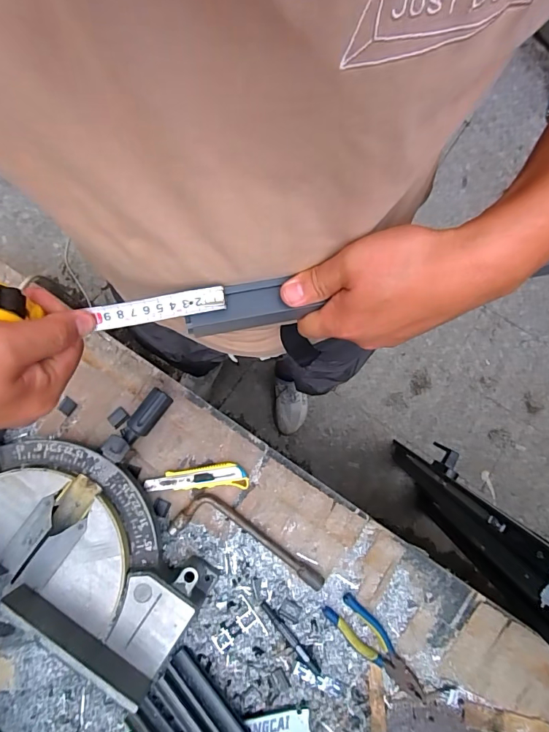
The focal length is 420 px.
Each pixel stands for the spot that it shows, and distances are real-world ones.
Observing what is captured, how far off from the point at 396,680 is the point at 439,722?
0.292ft

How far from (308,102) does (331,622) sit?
2.345 feet

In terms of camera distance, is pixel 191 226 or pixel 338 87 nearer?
pixel 338 87

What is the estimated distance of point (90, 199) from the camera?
27.0 centimetres

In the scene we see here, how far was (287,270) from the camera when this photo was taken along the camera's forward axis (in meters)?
0.32

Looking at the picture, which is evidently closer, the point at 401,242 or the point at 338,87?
the point at 338,87

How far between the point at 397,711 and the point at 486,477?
904 mm

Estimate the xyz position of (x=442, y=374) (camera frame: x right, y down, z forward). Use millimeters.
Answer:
(592, 30, 1464)

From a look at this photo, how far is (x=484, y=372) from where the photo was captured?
146.1 cm

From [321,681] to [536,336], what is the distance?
1347 mm

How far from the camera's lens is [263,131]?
218 millimetres

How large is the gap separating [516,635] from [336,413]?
82.3 centimetres

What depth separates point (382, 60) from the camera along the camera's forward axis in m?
0.18

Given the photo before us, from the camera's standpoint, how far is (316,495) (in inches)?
27.30

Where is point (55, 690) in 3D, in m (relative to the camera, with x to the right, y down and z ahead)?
(-0.325, 0.481, 0.617)

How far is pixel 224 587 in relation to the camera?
66.7cm

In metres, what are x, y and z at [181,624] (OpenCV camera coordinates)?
(-0.131, 0.364, 0.585)

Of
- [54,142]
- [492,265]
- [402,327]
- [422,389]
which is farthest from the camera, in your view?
[422,389]

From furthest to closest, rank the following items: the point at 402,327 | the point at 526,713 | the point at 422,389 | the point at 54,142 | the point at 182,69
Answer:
the point at 422,389 → the point at 526,713 → the point at 402,327 → the point at 54,142 → the point at 182,69

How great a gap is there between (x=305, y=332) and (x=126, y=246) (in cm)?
15.6

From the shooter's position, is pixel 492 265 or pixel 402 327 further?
pixel 402 327

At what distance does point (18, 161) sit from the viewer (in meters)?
0.27

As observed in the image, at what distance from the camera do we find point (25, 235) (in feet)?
5.04
